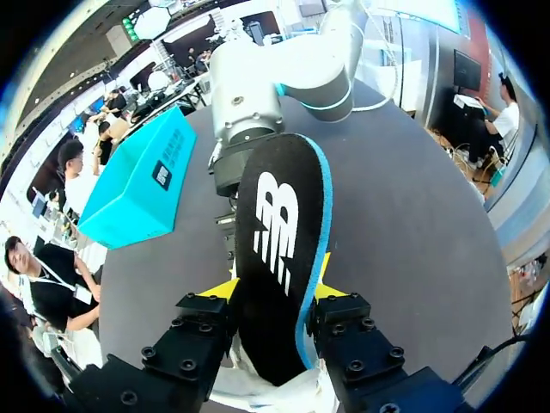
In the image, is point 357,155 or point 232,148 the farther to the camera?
point 357,155

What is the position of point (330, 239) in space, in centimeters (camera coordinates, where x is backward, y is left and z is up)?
(-25.0, -8.2, -4.1)

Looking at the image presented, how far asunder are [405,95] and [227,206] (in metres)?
1.919

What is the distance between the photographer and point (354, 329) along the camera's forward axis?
61 millimetres

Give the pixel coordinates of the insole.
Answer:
(279,249)

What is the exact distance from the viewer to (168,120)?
378 mm

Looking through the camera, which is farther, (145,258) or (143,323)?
(145,258)

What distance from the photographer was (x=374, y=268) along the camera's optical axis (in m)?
0.209

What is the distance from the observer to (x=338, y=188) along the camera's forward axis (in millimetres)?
292

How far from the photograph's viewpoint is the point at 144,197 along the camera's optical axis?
274 millimetres

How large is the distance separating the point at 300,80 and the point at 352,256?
0.253 m

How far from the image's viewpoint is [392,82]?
1.181 m

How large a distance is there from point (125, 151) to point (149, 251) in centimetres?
46.1

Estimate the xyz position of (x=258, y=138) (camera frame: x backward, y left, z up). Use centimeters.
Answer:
(-18.9, 1.7, 8.0)

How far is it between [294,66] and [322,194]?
22.8 cm

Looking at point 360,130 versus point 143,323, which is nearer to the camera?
point 143,323

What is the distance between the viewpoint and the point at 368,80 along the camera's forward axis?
1515mm

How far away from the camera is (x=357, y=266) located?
21.8 centimetres
